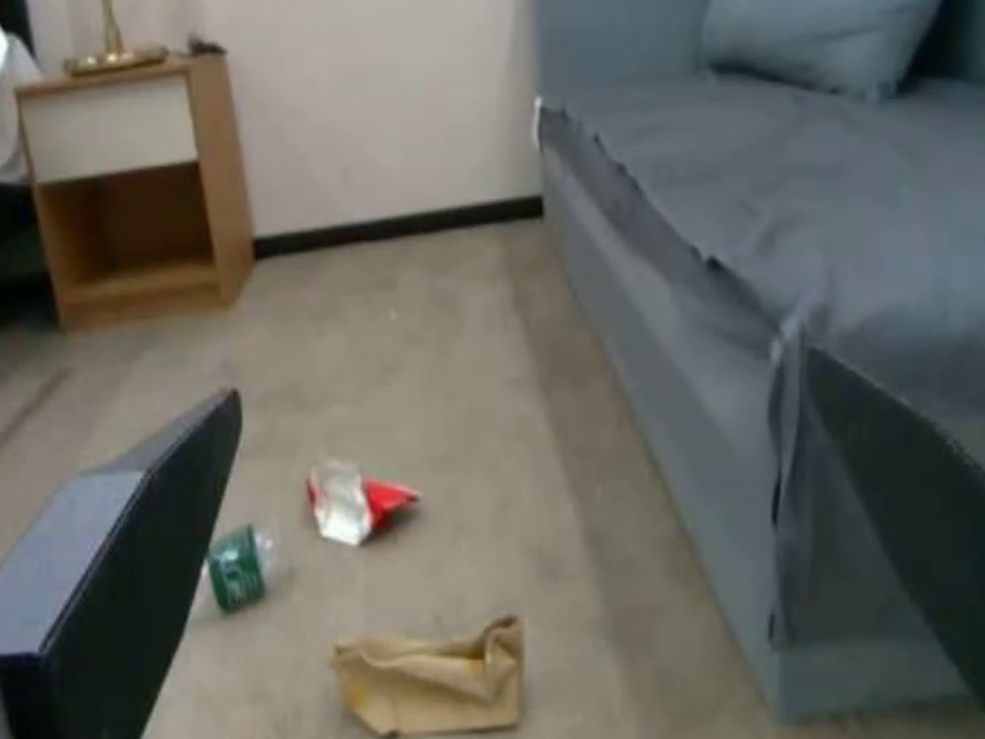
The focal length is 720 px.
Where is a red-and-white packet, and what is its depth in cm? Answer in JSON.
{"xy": [356, 499], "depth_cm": 91.6}
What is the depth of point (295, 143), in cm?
195.6
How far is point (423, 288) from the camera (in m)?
1.67
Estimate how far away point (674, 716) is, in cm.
65.0
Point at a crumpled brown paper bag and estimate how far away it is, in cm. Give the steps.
Position in the image: (433, 677)
Endpoints: (340, 698), (524, 669)
Apparent size = √((524 − 340)² + (698 − 669)²) = 186 px
Actual size ≈ 17.7 cm
Distance from the camera = focal length × actual size / apparent size = 720 × 17.7 / 186 = 68.5 cm
